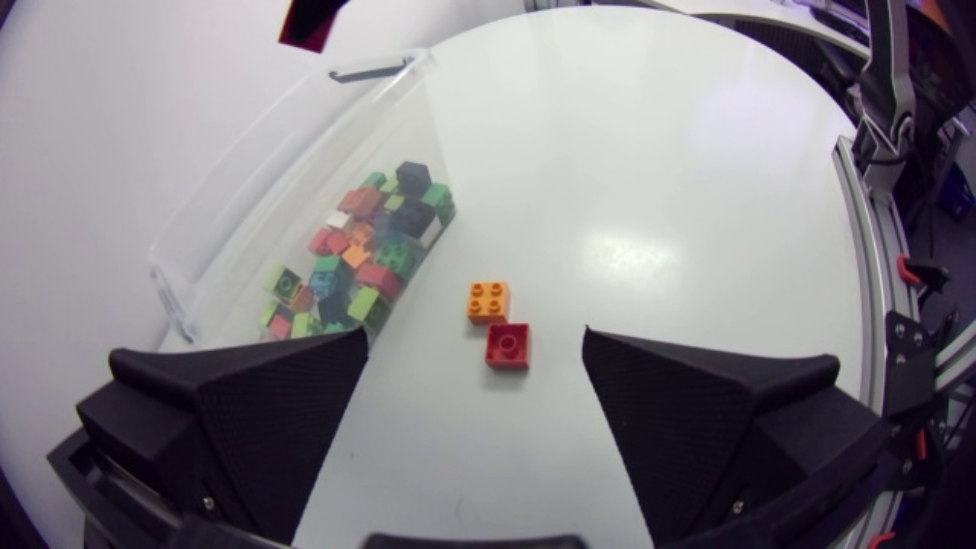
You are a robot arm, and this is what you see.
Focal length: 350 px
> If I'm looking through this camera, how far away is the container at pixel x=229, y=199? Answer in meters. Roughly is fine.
0.29 m
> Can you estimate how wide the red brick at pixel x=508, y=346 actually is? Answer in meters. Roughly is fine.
0.03 m
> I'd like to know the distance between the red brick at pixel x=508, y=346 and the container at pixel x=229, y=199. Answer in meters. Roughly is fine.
0.30 m
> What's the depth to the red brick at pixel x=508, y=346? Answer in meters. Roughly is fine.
0.26 m
